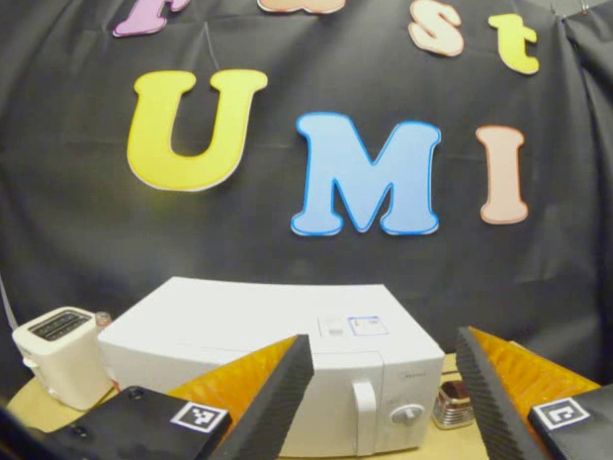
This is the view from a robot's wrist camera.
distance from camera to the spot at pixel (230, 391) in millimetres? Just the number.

107

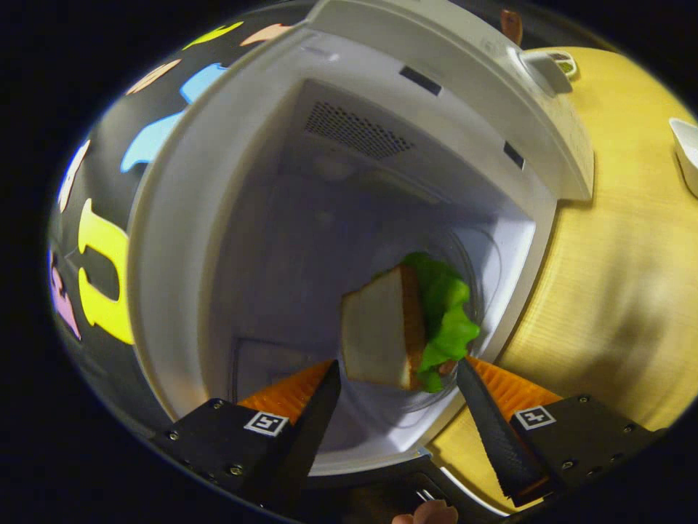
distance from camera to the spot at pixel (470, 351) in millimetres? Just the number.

151

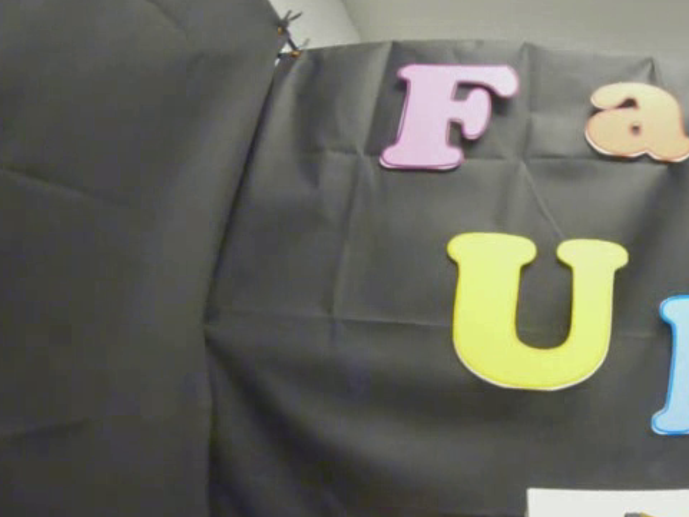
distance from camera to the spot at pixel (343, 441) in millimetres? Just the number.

788

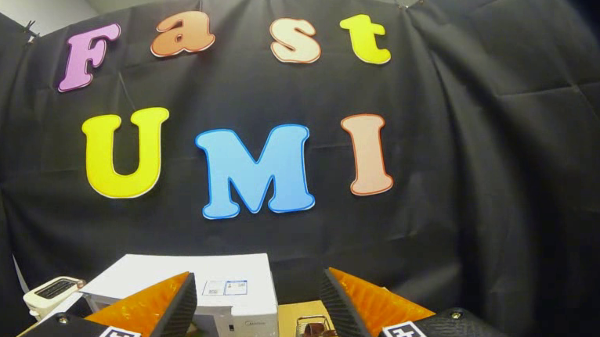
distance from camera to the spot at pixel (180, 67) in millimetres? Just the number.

660

